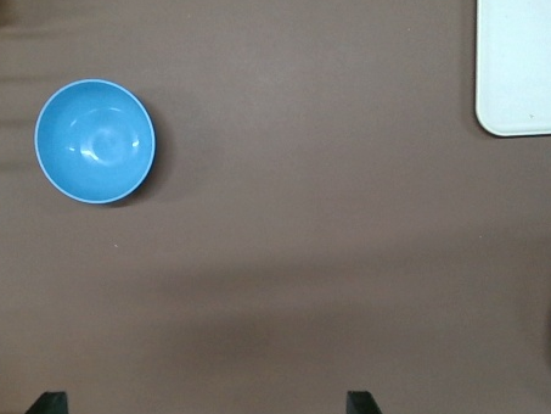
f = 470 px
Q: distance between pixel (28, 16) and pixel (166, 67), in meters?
Roughly 0.175 m.
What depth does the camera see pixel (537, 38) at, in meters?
Around 0.560 m.
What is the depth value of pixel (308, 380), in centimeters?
Roughly 58.9 cm.
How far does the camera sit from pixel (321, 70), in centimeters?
I'd say 55.6 cm.
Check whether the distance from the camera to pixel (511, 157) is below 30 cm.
no
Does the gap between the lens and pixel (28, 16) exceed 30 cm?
yes
